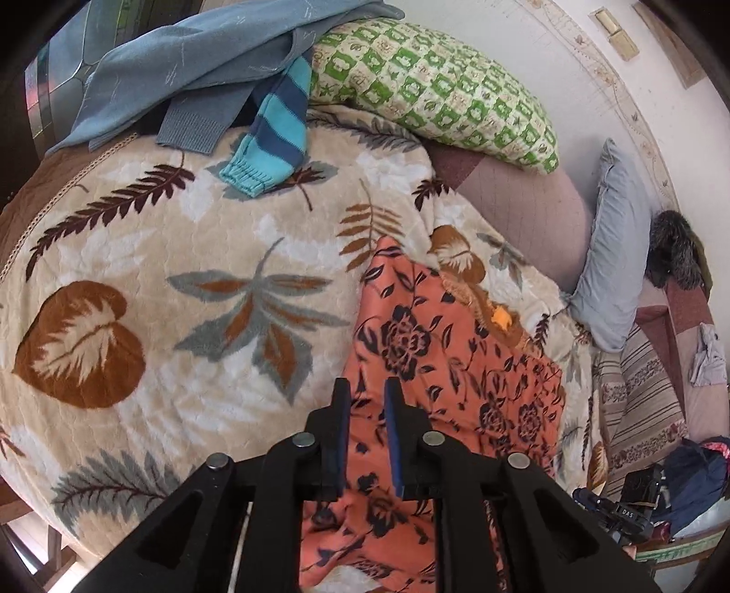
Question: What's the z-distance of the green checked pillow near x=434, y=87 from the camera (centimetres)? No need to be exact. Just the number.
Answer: 33

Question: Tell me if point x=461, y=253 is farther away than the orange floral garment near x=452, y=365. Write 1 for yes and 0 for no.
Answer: 1

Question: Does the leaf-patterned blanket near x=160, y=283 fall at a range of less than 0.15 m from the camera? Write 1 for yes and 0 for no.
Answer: 0

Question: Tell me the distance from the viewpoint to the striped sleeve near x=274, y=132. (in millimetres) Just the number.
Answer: 305

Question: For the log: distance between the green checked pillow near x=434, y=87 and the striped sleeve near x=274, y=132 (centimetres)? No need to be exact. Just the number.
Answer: 26

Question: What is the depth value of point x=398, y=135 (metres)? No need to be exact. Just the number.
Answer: 0.40

